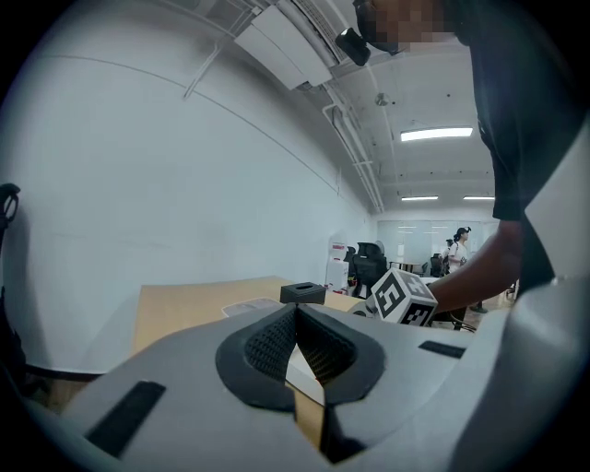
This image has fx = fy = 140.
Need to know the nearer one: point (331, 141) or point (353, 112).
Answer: Point (353, 112)
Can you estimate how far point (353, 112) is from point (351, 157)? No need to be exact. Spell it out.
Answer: Seventy-seven centimetres
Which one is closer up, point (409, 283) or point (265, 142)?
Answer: Point (409, 283)
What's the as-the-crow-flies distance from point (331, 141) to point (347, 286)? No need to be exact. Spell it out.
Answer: Two hundred seventy-four centimetres
